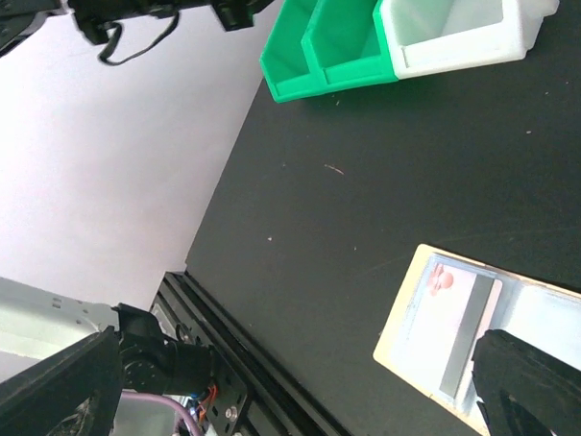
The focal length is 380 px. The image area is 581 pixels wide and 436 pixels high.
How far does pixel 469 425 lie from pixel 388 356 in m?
0.075

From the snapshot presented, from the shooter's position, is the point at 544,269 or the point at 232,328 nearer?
the point at 544,269

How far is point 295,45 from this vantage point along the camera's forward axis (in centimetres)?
56.0

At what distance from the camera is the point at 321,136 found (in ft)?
1.626

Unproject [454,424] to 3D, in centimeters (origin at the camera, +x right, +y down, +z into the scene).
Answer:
(11.1, 14.0, 25.1)

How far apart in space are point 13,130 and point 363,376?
62.8 centimetres

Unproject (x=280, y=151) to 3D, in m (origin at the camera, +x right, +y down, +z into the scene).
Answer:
(-0.015, -0.100, 0.567)

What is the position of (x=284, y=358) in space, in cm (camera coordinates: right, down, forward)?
(-0.6, 15.2, 40.5)

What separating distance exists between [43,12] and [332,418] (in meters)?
0.389

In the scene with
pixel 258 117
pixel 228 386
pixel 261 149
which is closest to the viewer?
pixel 228 386

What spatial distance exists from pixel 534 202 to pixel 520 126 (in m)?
0.065

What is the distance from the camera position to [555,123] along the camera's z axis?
26.9 cm

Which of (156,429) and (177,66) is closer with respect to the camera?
(156,429)

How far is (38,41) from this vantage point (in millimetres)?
578

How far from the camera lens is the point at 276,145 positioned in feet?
1.918

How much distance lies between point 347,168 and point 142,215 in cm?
44.9

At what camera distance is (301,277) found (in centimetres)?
42.9

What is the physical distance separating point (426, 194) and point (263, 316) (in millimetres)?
243

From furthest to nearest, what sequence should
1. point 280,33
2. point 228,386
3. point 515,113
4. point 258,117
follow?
point 258,117 > point 280,33 > point 228,386 > point 515,113

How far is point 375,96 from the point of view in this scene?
437 mm

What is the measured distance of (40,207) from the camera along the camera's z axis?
24.55 inches

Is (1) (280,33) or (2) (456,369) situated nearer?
(2) (456,369)

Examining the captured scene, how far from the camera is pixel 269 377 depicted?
414mm
